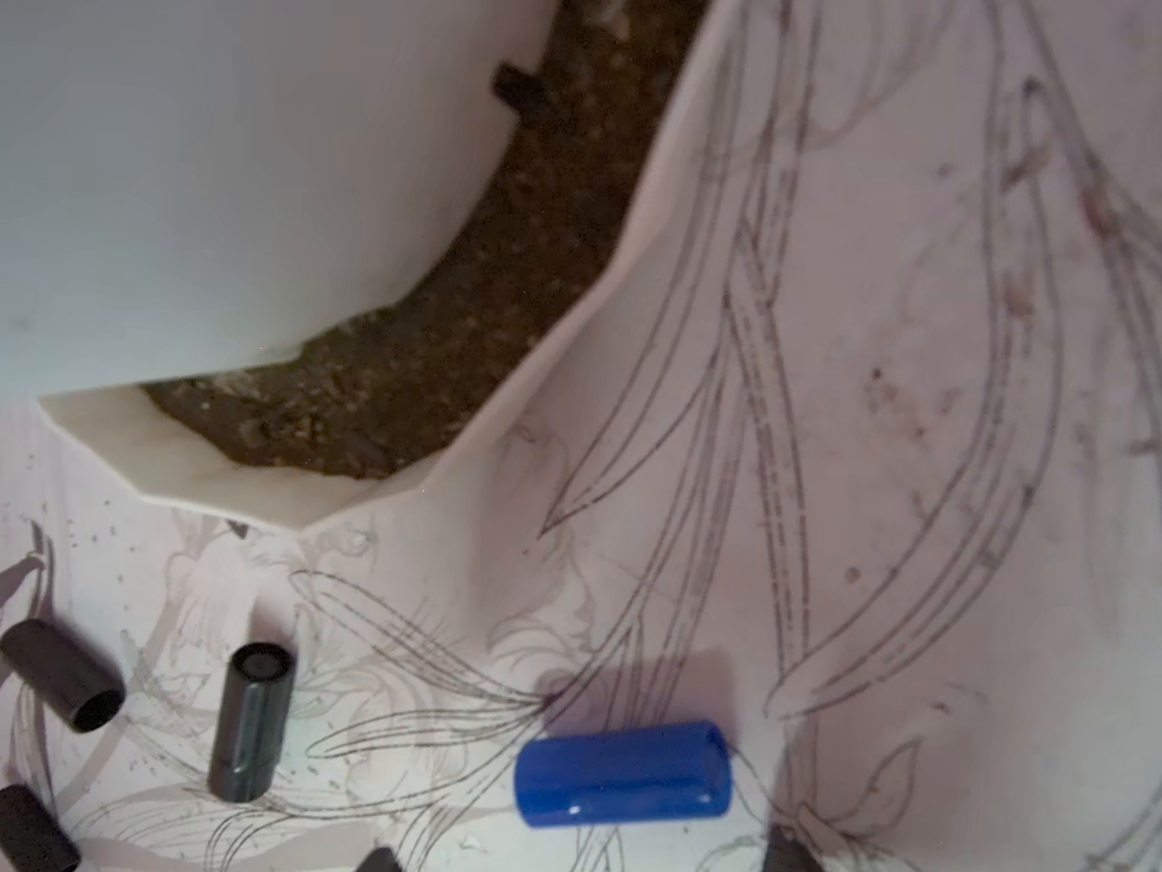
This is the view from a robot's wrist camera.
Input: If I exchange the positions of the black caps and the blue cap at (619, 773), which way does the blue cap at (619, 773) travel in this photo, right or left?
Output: left
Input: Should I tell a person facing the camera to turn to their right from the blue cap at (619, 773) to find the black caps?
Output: yes
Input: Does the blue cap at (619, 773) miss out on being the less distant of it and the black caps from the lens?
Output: no
